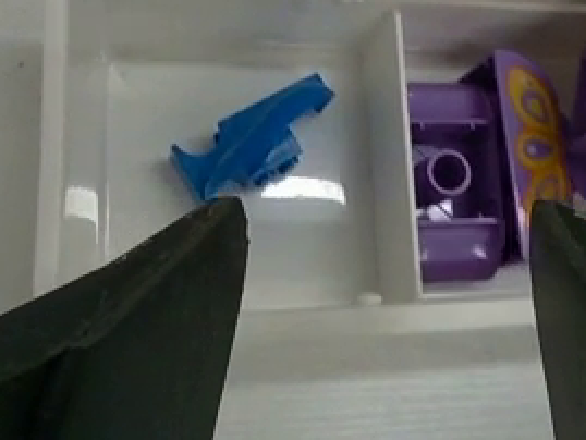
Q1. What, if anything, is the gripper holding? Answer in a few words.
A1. Nothing; it's empty.

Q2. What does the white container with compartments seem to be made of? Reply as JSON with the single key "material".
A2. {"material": "plastic"}

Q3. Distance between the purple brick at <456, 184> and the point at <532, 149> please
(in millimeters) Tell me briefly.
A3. Close to 25mm.

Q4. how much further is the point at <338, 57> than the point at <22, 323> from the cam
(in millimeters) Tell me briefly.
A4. 169mm.

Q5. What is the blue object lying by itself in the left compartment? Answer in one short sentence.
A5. It looks like a small, irregularly shaped blue plastic toy piece.

